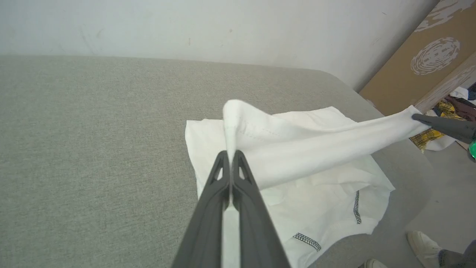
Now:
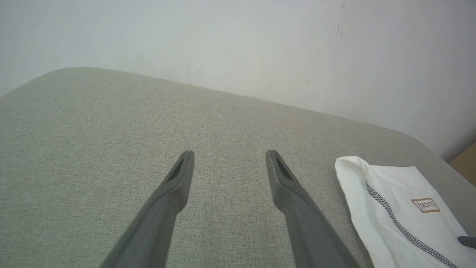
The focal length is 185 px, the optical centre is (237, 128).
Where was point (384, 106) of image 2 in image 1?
[306, 47]
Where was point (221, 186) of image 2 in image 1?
[144, 176]
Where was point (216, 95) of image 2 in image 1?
[126, 65]
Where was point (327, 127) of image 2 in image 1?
[252, 81]
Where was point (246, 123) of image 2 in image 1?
[165, 96]
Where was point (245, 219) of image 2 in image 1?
[175, 200]
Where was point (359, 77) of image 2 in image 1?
[280, 21]
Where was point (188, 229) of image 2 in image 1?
[116, 230]
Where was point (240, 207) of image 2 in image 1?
[168, 191]
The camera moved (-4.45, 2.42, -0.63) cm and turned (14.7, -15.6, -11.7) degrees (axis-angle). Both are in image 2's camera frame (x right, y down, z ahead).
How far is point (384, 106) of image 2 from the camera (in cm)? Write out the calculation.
In image 1: (306, 47)
Lens distortion: small
With the camera's turn undone = (306, 47) rotated by (-14.7, 15.6, 11.7) degrees = (376, 112)
Shift in x = 376 - 384 = -8 px, too small to triangulate
Depth by eye: about 68.5 cm
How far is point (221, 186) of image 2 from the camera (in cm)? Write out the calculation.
In image 1: (144, 176)
Lens distortion: small
With the camera's turn undone = (144, 176) rotated by (-14.7, 15.6, 11.7) degrees = (183, 208)
Shift in x = 183 - 221 = -38 px
Pixels from centre = 183 - 237 = -54 px
Depth = (focal length * move right - pixels from centre * move ahead) / shift = (185 * (-4.45) - (-54) * (-0.63)) / (-38) = (-823.25 - 34.02) / (-38) = -857.27 / (-38) = 22.6 cm
